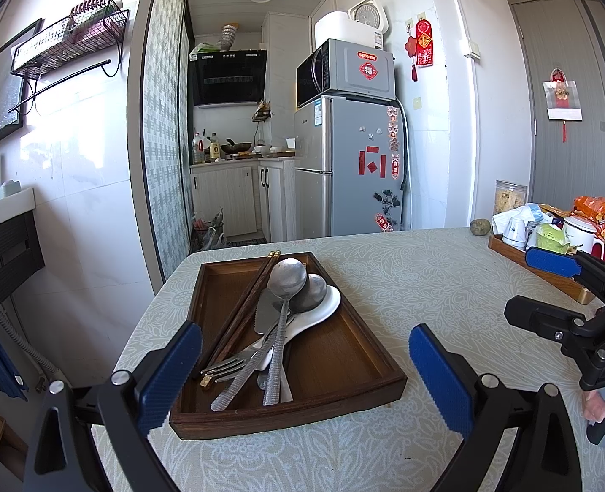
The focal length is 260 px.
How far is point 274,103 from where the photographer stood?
202.4cm

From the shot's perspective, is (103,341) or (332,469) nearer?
(332,469)

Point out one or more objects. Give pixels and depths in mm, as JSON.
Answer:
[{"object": "fork", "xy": [225, 365], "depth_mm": 194}, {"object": "wooden tray", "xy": [360, 359], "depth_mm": 216}, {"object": "white spoon", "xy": [326, 304], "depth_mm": 271}, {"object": "tabletop", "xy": [389, 275], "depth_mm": 389}]

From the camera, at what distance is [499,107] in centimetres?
79.3

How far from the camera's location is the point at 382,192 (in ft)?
3.496

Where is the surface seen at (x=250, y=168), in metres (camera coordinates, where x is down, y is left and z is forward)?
(-0.657, 0.439, 2.109)

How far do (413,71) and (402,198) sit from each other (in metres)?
0.608

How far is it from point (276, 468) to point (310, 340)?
5.31 inches

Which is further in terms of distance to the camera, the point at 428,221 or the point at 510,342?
the point at 428,221

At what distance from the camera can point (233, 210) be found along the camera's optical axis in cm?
218.3

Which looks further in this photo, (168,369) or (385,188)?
(385,188)

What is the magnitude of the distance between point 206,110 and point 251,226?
128.4 cm

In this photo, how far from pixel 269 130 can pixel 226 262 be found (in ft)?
7.153

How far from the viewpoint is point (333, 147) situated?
37.00 inches

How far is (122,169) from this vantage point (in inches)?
21.34

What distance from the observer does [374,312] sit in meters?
0.299

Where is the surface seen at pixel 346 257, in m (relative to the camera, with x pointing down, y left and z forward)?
(0.020, -0.078, 0.462)

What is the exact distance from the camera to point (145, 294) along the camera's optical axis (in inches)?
26.20
